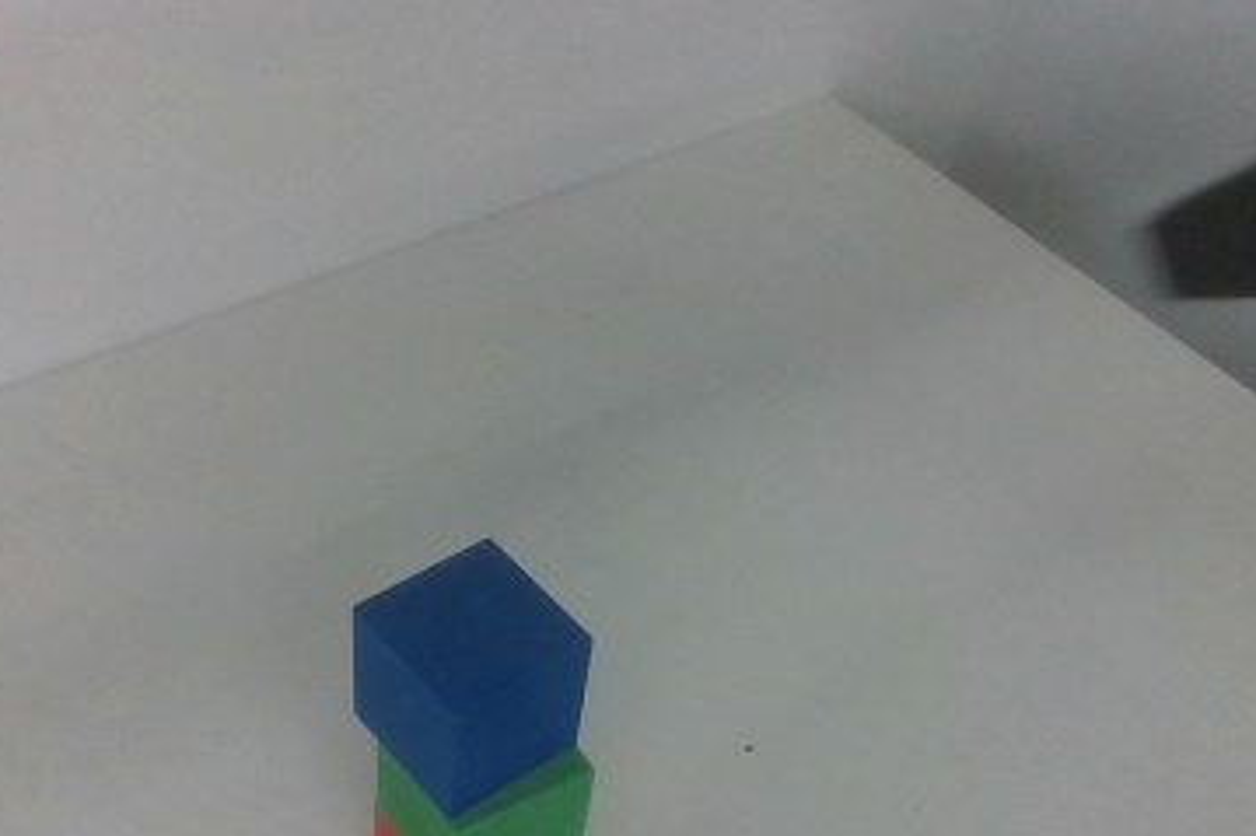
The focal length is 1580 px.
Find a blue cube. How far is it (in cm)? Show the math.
Location: (470, 652)
Edge pixels: (372, 731), (564, 616)
Size in the image = √((564 − 372)² + (731 − 616)²) = 224 px
True size ≈ 6.9 cm
Depth = focal length × true size ÷ size in the image = 1580 × 6.9 ÷ 224 = 48.7 cm
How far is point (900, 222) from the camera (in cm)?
83.4
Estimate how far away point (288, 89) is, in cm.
70.2
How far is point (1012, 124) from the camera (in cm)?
106.4
